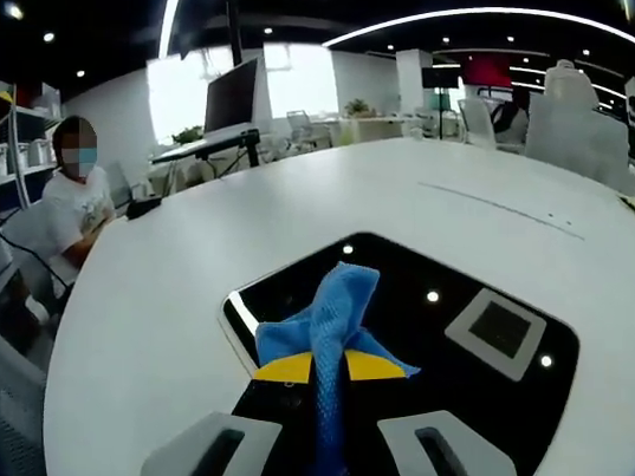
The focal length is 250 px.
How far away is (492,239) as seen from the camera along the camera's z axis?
0.721 feet

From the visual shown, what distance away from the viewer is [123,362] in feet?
0.428

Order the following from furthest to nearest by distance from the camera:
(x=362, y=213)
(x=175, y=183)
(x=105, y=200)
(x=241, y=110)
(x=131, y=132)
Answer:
(x=131, y=132) > (x=175, y=183) > (x=105, y=200) > (x=241, y=110) > (x=362, y=213)

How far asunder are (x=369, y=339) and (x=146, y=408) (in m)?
0.145

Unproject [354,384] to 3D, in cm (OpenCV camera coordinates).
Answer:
(1.2, 4.9, 7.2)

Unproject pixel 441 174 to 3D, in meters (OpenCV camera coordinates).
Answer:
(0.244, -0.127, 0.438)

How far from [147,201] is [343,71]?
230.82 inches

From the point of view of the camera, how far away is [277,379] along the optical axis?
79mm

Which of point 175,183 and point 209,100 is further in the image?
point 175,183

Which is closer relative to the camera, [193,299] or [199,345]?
[199,345]

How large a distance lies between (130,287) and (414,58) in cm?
652.1

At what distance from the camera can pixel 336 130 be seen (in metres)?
4.059

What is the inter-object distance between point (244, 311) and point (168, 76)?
4839 mm

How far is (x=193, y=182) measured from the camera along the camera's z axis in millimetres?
2911

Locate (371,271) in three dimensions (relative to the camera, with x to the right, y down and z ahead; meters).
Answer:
(0.031, 0.019, 0.137)

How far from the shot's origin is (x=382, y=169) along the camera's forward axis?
49.7cm

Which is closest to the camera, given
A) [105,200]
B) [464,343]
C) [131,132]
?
[464,343]

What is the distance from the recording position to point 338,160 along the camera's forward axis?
0.634 m

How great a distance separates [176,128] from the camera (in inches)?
139.43

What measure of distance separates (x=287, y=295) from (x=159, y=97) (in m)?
4.720

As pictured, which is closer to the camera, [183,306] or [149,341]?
[149,341]

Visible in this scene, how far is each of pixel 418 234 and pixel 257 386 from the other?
0.223 m

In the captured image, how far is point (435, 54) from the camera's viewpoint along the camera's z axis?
459.7 cm
